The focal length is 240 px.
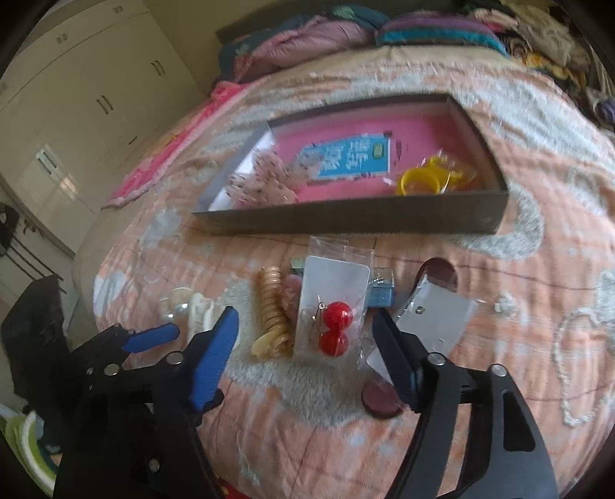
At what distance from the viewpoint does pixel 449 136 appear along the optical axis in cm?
22.0

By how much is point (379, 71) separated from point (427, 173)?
49.1 cm

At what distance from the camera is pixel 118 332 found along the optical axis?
15.7 cm

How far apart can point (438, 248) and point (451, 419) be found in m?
0.14

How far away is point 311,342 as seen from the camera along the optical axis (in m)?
0.14

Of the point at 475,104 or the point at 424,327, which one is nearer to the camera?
the point at 424,327

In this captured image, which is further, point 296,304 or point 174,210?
point 174,210

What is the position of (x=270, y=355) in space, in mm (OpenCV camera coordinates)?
(-26, 76, 159)

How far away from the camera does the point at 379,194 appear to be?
0.677ft

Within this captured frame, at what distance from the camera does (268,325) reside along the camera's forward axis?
0.553 feet

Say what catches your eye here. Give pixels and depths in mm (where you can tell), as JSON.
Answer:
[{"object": "bagged red earrings", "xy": [333, 323], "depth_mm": 128}, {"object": "yellow ring", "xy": [417, 182]}, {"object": "scrunchie", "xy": [265, 180], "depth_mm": 237}]

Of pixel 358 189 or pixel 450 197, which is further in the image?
pixel 358 189

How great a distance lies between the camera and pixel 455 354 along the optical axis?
0.377 feet

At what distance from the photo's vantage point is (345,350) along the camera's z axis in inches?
5.06

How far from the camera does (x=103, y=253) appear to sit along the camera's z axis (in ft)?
1.48

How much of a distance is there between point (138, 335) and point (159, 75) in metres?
2.95

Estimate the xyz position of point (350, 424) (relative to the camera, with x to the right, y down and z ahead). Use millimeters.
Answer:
(28, 109, 117)

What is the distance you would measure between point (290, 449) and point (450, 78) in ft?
2.12
